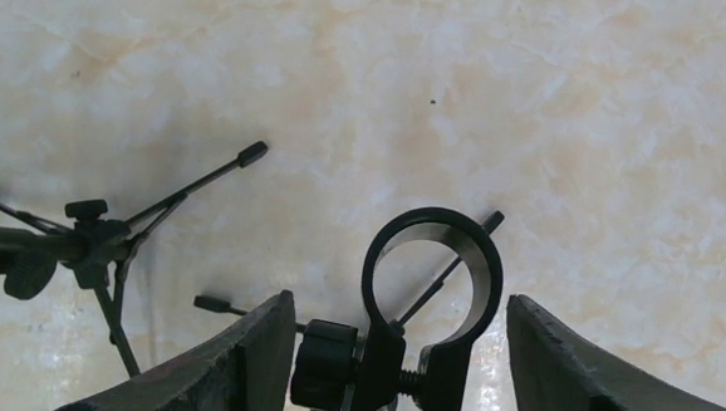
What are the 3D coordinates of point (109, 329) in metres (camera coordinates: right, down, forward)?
(-0.155, 0.077, 0.347)

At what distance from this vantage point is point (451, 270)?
377 mm

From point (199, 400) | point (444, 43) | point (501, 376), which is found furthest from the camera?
point (444, 43)

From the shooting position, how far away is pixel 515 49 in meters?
0.39

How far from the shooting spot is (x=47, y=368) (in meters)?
0.38

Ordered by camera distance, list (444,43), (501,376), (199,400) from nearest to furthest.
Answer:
(199,400)
(501,376)
(444,43)

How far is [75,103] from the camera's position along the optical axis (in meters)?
0.40

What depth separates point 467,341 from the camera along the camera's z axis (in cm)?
10.6

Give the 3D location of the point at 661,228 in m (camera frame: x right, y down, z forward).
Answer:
(0.219, 0.016, 0.379)

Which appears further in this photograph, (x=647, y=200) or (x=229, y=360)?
(x=647, y=200)

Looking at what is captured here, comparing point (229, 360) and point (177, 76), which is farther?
point (177, 76)

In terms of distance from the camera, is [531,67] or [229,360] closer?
[229,360]

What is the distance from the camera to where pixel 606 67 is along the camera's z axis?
1.283 ft

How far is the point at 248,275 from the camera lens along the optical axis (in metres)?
0.38

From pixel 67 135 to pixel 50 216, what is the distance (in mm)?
57

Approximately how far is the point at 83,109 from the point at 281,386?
1.091 feet

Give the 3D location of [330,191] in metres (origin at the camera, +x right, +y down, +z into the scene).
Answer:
(-0.021, -0.009, 0.386)

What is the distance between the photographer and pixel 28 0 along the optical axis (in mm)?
403

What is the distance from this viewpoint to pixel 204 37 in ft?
1.31

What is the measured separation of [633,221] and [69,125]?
0.40m

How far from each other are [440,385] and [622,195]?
0.33 meters

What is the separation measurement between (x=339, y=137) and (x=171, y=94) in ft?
0.40
